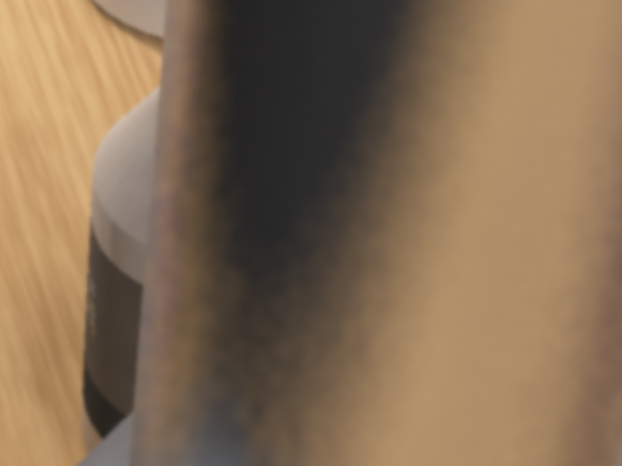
nearest pick (point 330,318, point 113,254):
point 330,318
nearest pick (point 86,425, point 345,222):
point 345,222
nearest pick (point 122,245, point 301,203):
point 301,203
camera depth of point 222,254:
32.1 cm
point 222,254–point 86,425 distance:
36.1 cm
point 330,318 → point 345,222 length:
1.8 cm
